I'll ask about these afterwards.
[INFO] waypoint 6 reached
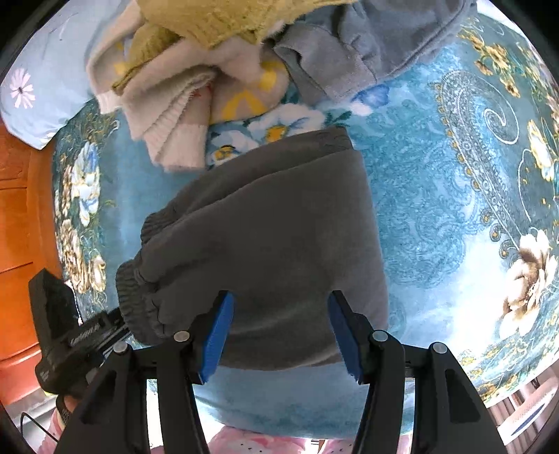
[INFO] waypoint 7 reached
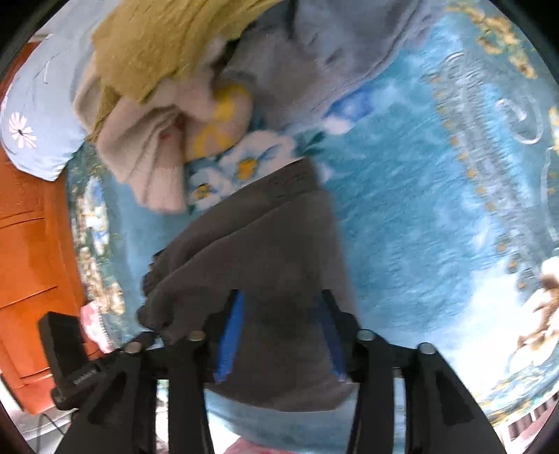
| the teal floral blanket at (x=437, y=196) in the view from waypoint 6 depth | 0.169 metres |
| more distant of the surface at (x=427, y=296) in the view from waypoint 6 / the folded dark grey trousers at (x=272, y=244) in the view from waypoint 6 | The surface at (x=427, y=296) in the view from waypoint 6 |
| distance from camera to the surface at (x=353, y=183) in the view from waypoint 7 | 0.125 metres |
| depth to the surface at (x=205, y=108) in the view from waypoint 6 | 0.205 metres |
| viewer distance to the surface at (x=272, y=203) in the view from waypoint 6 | 0.139 metres |
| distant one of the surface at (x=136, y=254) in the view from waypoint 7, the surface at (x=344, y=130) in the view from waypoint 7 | The surface at (x=136, y=254) in the view from waypoint 7 |
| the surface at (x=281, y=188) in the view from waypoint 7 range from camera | 0.144 metres |
